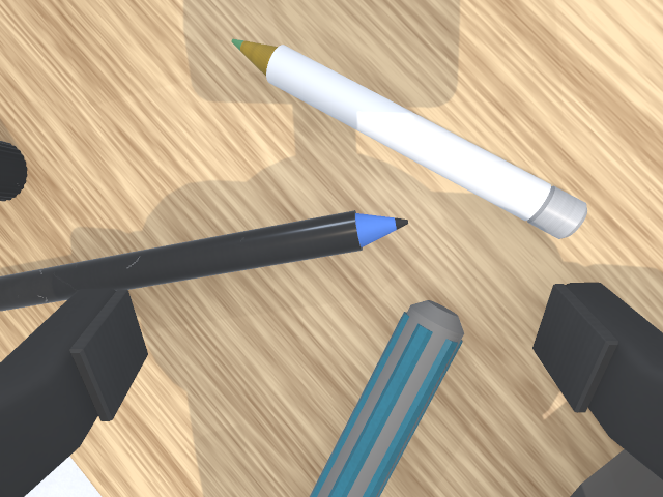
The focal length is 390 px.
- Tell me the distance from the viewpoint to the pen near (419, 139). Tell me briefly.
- Seen from the camera, the pen near (419, 139) lies at a depth of 0.090 m.
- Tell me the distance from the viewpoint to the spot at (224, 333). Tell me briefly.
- Seen from the camera, the spot at (224, 333) lies at a depth of 0.111 m.
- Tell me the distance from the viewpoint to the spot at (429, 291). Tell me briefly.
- Seen from the camera, the spot at (429, 291) lies at a depth of 0.101 m.
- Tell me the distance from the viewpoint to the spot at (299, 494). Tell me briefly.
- Seen from the camera, the spot at (299, 494) lies at a depth of 0.109 m.
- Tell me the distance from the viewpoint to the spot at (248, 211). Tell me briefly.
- Seen from the camera, the spot at (248, 211) lies at a depth of 0.108 m.
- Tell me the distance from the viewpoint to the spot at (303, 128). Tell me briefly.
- Seen from the camera, the spot at (303, 128) lies at a depth of 0.104 m.
